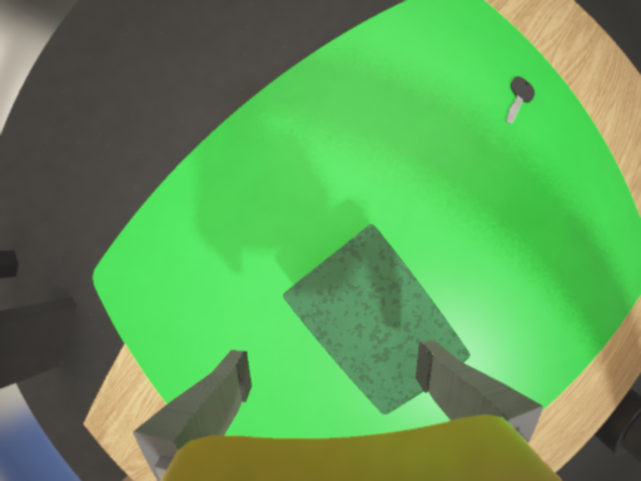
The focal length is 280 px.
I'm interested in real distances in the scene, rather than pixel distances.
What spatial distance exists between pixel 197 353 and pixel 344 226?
177 mm

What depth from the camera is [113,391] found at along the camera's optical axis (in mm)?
248

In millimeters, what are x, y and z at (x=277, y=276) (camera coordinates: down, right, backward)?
(28, -34, -212)

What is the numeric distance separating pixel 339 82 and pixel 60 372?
2.900 metres

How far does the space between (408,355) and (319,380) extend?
85 mm

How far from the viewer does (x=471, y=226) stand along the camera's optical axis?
19.0 centimetres

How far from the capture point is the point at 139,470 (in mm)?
251

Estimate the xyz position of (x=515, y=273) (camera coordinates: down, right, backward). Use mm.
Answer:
(27, 157, -184)

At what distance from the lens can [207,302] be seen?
8.74 inches

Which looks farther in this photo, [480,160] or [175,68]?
[175,68]

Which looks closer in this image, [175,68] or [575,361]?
[575,361]

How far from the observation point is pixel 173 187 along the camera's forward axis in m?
0.226

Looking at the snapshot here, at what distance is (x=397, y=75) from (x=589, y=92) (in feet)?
0.742

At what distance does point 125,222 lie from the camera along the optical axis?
126.7 cm

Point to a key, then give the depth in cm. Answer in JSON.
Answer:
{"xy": [521, 95], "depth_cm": 17.6}

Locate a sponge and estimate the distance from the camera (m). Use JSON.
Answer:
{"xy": [372, 318], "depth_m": 0.163}

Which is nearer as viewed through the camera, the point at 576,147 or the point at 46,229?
the point at 576,147

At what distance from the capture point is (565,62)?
0.168m

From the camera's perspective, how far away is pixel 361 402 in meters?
0.203
